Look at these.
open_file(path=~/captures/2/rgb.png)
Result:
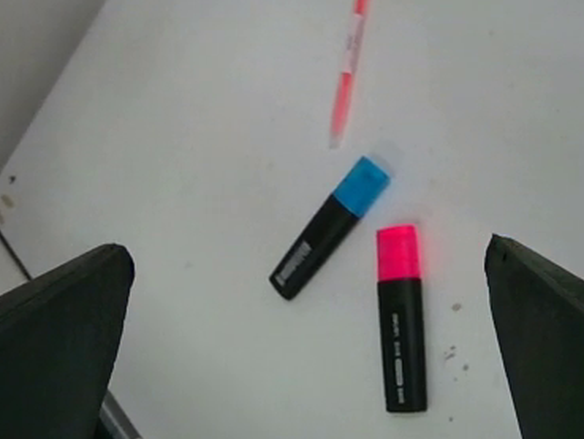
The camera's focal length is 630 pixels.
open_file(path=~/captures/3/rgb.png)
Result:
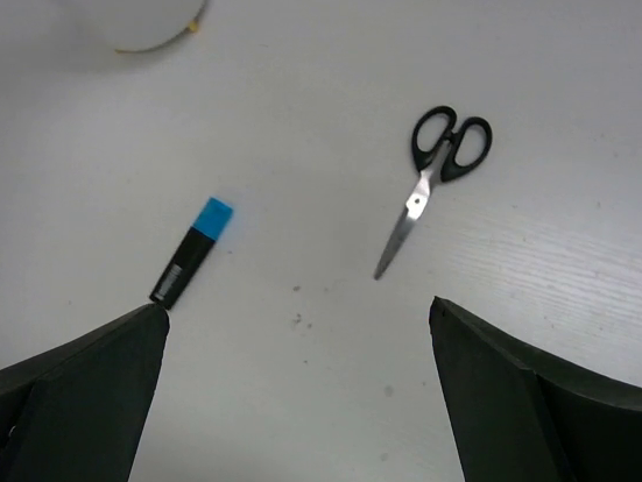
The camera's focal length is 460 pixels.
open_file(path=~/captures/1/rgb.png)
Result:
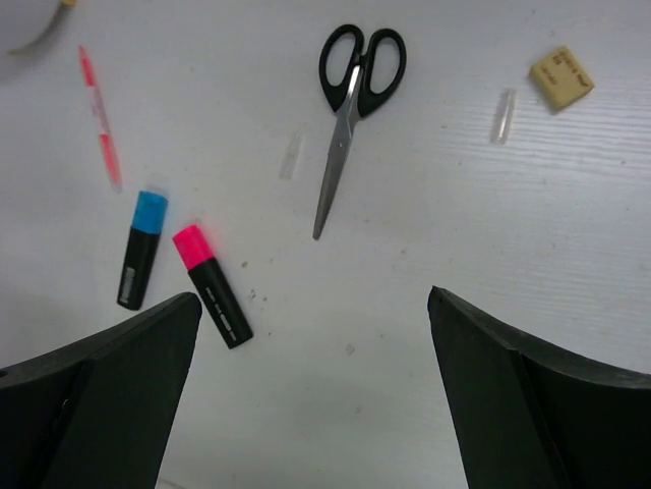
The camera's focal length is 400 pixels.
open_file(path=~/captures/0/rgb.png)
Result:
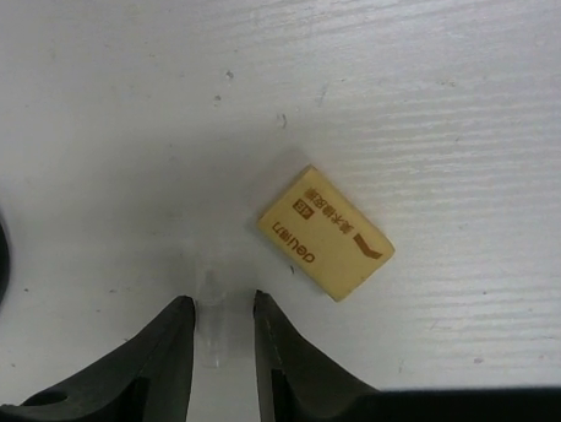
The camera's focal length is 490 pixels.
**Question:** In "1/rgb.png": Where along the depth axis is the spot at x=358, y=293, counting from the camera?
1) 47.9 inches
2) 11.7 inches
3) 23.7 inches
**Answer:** 2) 11.7 inches

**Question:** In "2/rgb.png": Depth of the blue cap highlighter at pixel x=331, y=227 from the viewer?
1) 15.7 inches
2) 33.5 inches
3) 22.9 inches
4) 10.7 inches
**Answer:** 1) 15.7 inches

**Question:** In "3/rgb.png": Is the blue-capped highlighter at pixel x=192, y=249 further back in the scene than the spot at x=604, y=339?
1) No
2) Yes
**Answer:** 2) Yes

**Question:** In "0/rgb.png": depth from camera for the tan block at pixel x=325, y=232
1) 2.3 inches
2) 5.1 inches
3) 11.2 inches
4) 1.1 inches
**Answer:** 2) 5.1 inches

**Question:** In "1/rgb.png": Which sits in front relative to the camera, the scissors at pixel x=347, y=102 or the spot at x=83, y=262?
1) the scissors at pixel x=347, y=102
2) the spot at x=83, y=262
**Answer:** 1) the scissors at pixel x=347, y=102

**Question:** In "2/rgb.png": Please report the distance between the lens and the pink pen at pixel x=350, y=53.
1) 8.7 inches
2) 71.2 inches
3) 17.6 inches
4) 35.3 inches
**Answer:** 3) 17.6 inches

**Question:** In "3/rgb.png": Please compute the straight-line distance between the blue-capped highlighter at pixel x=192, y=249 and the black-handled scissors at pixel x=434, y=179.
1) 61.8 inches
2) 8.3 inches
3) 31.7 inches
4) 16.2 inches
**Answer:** 2) 8.3 inches

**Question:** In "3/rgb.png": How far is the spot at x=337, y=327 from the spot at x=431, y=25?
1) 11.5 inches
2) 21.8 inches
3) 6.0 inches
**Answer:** 1) 11.5 inches

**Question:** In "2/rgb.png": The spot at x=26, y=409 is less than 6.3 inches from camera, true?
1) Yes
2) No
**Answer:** 1) Yes

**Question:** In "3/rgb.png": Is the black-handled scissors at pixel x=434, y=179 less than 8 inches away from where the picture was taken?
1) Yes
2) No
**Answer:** 2) No

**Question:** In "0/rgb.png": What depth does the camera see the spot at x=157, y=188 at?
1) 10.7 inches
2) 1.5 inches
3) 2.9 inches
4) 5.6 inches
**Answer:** 4) 5.6 inches

